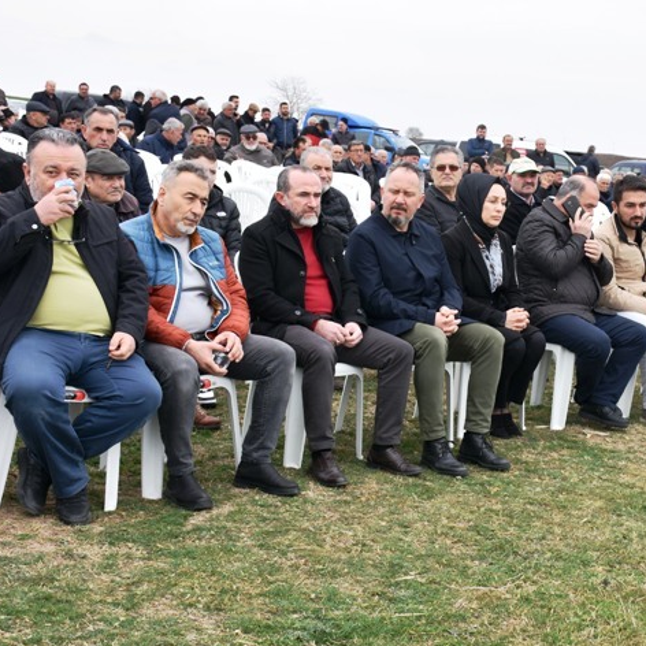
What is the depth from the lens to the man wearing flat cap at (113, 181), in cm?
493.0
